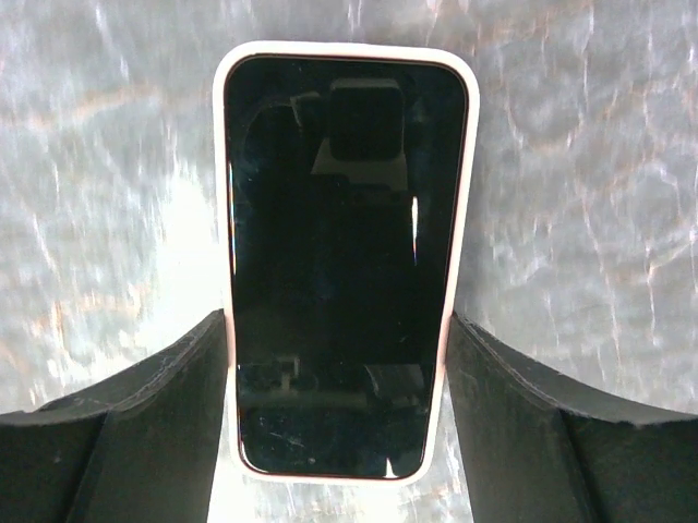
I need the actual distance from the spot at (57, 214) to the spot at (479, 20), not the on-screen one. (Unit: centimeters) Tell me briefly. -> It comes to 15.2 cm.
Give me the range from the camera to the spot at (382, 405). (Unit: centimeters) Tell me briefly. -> Somewhere near 15.1 cm.
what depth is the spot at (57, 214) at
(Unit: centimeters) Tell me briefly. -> The spot at (57, 214) sits about 14.4 cm away.
